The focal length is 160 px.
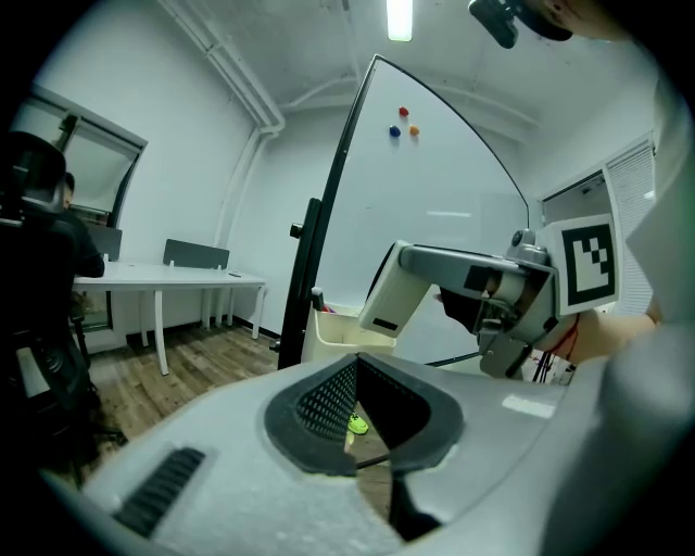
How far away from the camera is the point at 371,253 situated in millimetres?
304

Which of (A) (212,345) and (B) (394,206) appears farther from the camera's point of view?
(A) (212,345)

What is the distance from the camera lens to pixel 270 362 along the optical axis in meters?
1.445

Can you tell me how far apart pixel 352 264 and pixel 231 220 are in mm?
2425

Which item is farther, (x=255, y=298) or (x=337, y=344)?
(x=255, y=298)

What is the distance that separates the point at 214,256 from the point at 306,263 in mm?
2089

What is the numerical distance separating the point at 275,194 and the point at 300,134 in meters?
1.017

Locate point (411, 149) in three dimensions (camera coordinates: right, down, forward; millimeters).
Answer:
(141, -298, 318)

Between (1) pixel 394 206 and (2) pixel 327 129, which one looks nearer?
(1) pixel 394 206

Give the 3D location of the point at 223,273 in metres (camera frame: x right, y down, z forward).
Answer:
(-1.433, -0.021, 1.559)

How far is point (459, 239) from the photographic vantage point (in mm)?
397

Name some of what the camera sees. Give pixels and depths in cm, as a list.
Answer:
- eraser (386, 295): 17.1 cm
- box (329, 332): 23.5 cm

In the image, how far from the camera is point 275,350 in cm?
25.2

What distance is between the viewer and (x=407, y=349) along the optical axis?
356 millimetres

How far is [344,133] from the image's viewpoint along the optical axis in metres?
0.261

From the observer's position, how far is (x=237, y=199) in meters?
1.884

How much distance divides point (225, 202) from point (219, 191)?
0.159 meters

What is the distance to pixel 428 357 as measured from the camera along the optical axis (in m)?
0.389
